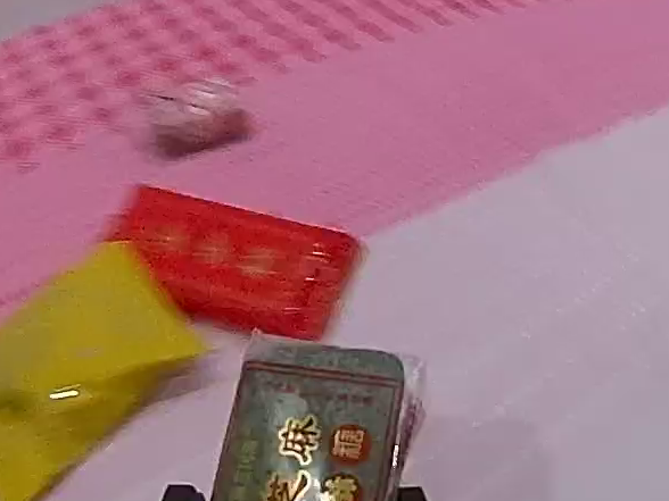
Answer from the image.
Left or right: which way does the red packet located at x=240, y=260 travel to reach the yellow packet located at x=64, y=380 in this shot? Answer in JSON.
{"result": "left"}
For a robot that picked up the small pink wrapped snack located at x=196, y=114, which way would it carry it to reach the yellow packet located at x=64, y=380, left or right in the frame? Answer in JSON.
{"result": "left"}
